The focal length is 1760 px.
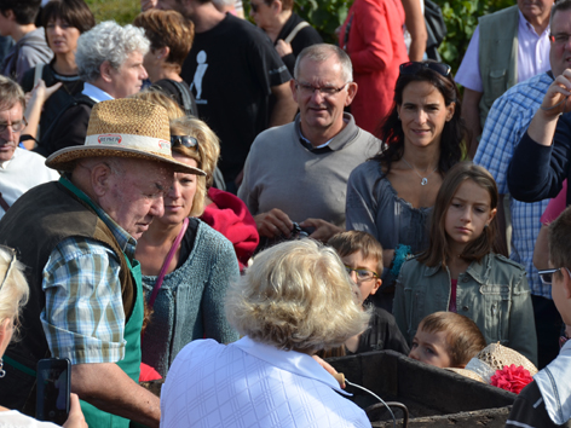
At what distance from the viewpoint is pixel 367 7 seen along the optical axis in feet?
39.6

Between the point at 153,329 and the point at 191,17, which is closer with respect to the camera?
the point at 153,329

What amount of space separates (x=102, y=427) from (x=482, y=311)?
3139 millimetres

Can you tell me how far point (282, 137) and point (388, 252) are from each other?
1519 mm

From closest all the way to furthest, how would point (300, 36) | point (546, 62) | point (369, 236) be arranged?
point (369, 236) < point (546, 62) < point (300, 36)

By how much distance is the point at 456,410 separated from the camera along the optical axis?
19.6 ft

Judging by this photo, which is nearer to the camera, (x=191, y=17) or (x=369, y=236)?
(x=369, y=236)

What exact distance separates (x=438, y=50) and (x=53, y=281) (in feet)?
35.6

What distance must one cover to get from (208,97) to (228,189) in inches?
26.7

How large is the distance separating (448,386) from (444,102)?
378 cm

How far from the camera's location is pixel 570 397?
4.41m

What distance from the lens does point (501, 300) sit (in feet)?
27.7

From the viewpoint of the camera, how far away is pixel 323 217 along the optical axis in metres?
10.0

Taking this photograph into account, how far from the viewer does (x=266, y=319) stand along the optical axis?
4.77m

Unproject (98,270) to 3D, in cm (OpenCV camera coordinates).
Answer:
(-56, 17, 524)

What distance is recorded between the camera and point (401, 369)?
6442 mm

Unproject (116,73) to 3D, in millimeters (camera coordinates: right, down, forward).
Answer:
(-1042, -870, 10844)

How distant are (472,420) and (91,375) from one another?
1133 mm

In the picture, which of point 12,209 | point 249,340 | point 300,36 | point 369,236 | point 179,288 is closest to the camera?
point 249,340

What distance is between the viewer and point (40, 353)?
5.54 meters

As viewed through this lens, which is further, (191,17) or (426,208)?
(191,17)

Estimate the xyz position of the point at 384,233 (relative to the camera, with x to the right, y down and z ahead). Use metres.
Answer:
(0.52, 0.11, 9.32)

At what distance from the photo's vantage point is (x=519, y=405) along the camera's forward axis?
4.53 meters
